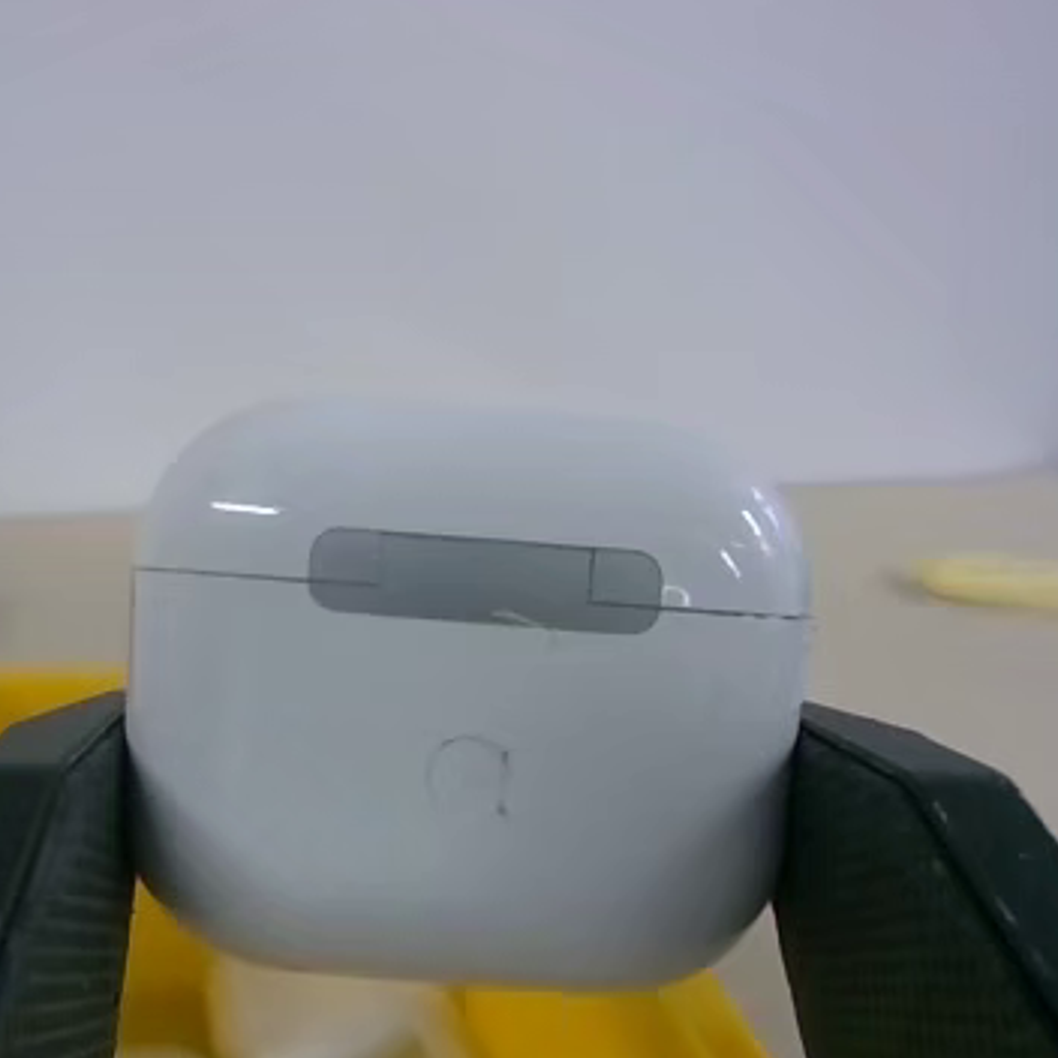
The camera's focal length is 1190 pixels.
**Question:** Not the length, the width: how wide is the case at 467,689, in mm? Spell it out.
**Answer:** fifty millimetres

